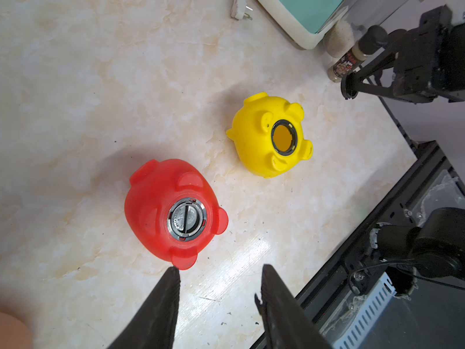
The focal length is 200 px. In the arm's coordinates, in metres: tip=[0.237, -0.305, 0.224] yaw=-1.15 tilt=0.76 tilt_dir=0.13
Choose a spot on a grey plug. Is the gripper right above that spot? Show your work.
Grey plug: at (185, 222)
Going straight down, the gripper lands at: (188, 246)
Gap right in the image ≈ -0.004 m
Gap up in the image ≈ 0.024 m
Image right, in the arm's axes = (cos(yaw), sin(yaw)) = (cos(-1.15), sin(-1.15)) = (0.408, -0.913)
Image up, in the arm's axes = (-sin(yaw), cos(yaw)) = (0.913, 0.408)
Move = gap right × image right + gap up × image up = -0.004 × (0.408, -0.913) + 0.024 × (0.913, 0.408) = (0.020, 0.013) m
New position = tip + move = (0.237, -0.305) + (0.020, 0.013) = (0.257, -0.292) m
Length of the move = √(0.020² + 0.013²) = 0.024 m
Lined up (within 0.02 m)? 0.024 ≥ 0.02, so no
